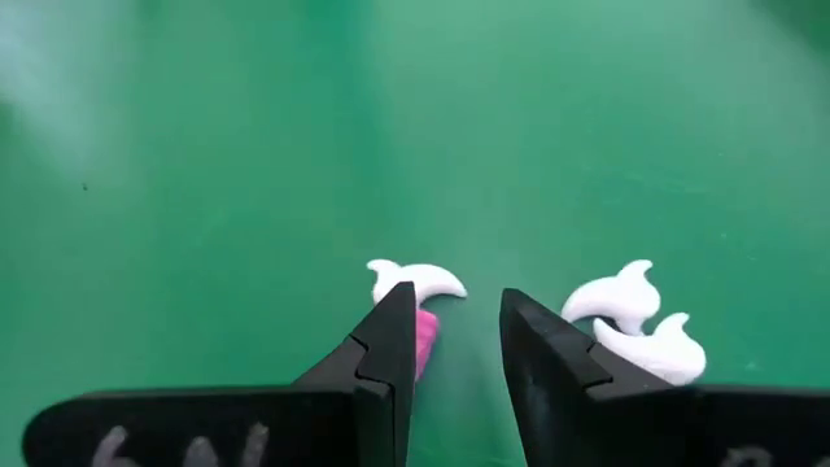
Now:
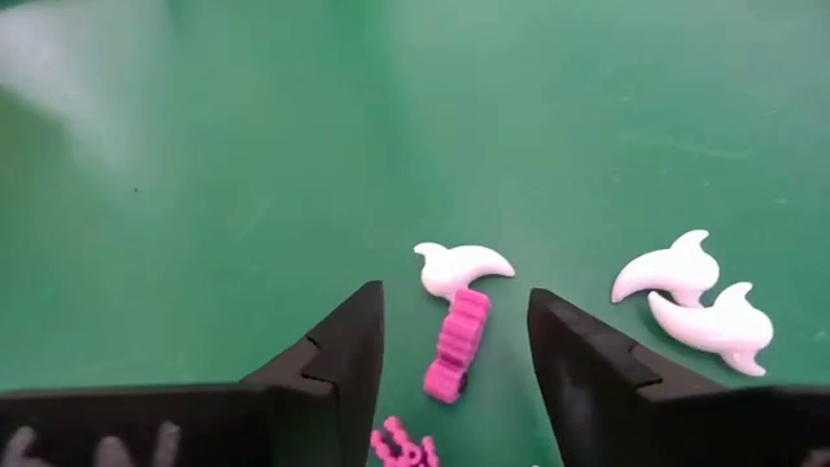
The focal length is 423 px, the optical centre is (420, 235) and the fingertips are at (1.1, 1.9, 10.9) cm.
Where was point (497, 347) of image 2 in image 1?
[444, 367]
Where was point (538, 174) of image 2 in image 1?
[496, 197]
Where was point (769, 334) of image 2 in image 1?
[703, 363]
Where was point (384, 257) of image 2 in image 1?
[338, 272]
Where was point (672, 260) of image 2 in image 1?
[617, 287]
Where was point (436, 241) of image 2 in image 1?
[390, 259]
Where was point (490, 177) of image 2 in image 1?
[449, 197]
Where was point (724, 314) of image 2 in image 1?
[662, 343]
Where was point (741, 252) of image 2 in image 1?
[683, 284]
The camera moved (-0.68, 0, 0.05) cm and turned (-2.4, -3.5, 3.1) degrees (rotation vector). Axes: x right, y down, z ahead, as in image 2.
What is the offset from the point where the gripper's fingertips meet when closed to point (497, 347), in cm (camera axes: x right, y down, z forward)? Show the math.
Match in image 1: (444, 367)
Lens distortion: small
Without the rotation = (444, 367) rotated by (2.4, 3.5, -3.1) degrees = (476, 346)
Shift in x = 476 - 497 = -21 px
Pixels from centre = 476 - 420 = 56 px
Depth = (focal length × move right - pixels from centre × move ahead) / shift = (423 × (-0.68) - 56 × 0.05) / (-21) = (-287.64 - 2.8) / (-21) = -290.44 / (-21) = 13.8 cm
Right of the camera = (x - centre x) × depth / focal length = (497 - 420) × 13.8 / 423 = 2.5 cm
Down from the camera = (y - centre y) × depth / focal length = (347 - 235) × 13.8 / 423 = 3.7 cm
Offset = (right, down, depth) - fingertips = (2.5, 3.7, 13.8) - (1.1, 1.9, 10.9) = (1.4, 1.8, 2.9) cm
If I closed now, would that point be between the fingertips? no
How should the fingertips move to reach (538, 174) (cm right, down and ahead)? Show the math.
Match in image 1: (496, 197)
Lens distortion: small
Without the rotation = (496, 197) rotated by (2.4, 3.5, -3.1) degrees = (521, 174)
Shift in x = 521 - 538 = -17 px
Pixels from centre = 521 - 420 = 101 px
Depth = (focal length × move right - pixels from centre × move ahead) / shift = (423 × (-0.68) - 101 × 0.05) / (-17) = (-287.64 - 5.05) / (-17) = -292.69 / (-17) = 17.2 cm
Right of the camera = (x - centre x) × depth / focal length = (538 - 420) × 17.2 / 423 = 4.8 cm
Down from the camera = (y - centre y) × depth / focal length = (174 - 235) × 17.2 / 423 = -2.5 cm
Offset = (right, down, depth) - fingertips = (4.8, -2.5, 17.2) - (1.1, 1.9, 10.9) = (3.7, -4.4, 6.3) cm
If I closed now, would that point be between the fingertips? no
